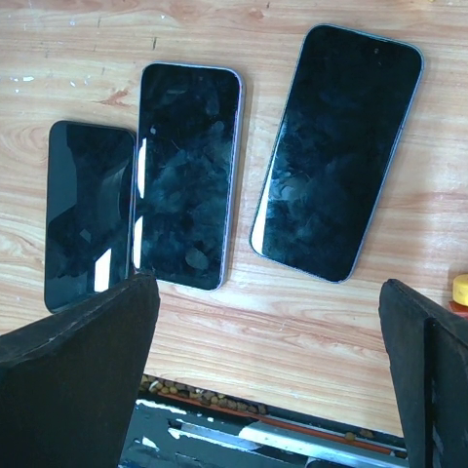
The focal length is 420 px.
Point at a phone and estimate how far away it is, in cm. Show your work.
Pixel: (358, 73)
Edge pixels: (293, 267), (370, 34)
Size in the image = sqrt((370 - 293)^2 + (267 - 34)^2) = 245 px
Physical size ≈ 14.6 cm
Distance = focal length * physical size / size in the image = 420 * 14.6 / 245 = 25.0 cm
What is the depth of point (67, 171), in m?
0.300
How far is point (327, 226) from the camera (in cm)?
26.1
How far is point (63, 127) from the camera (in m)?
0.295
